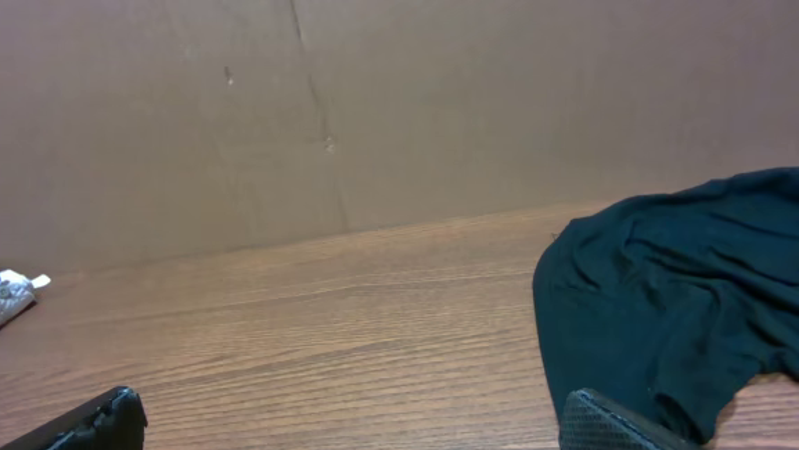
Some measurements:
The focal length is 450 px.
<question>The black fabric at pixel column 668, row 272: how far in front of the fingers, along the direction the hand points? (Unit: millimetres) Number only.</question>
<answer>286</answer>
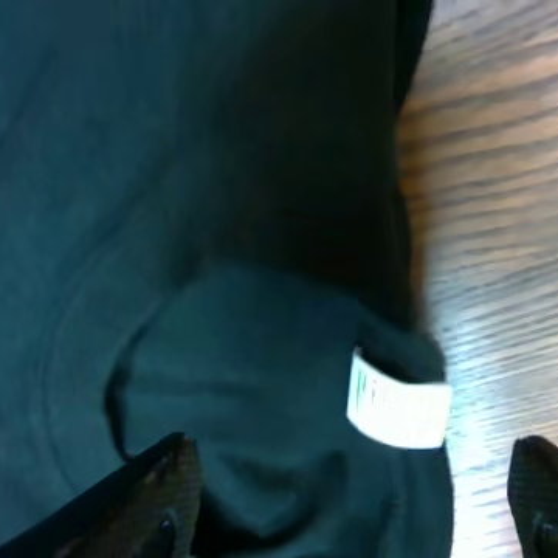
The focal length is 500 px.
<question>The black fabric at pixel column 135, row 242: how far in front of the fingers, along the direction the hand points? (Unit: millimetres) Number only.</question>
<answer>89</answer>
